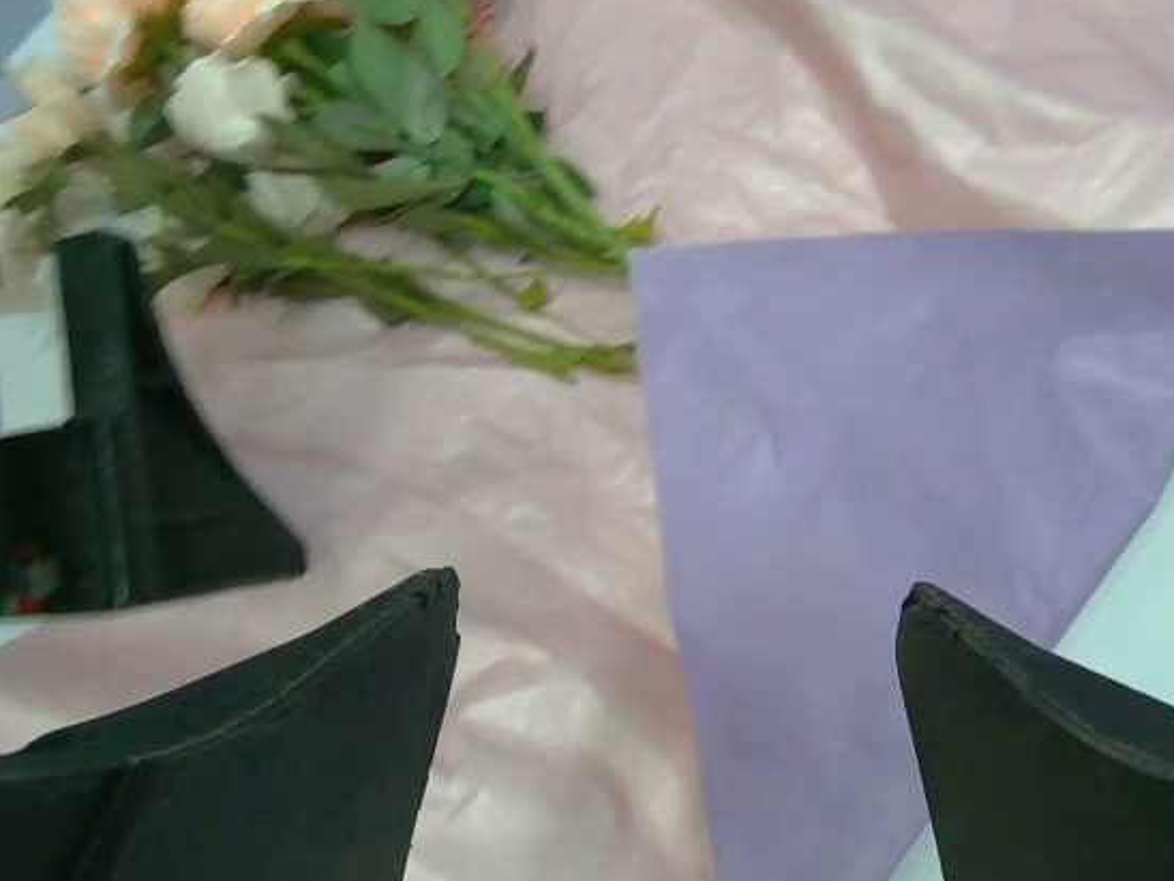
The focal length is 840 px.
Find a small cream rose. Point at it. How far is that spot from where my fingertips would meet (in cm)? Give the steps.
Where the fingertips would meet: at (670, 602), depth ~ 14.9 cm
Small cream rose: at (223, 99), depth ~ 33.0 cm
Ahead = object depth - fingertip depth = 33.0 - 14.9 = 18.1 cm
Right of the fingertips ~ -18.1 cm
Down from the fingertips ~ -17.7 cm
Distance = sqrt(ahead**2 + right**2 + down**2) = sqrt(18.1**2 + (-18.1)**2 + (-17.7)**2) = 31.1 cm
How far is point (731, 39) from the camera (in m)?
0.40
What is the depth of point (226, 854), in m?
0.08
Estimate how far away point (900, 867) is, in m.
0.28
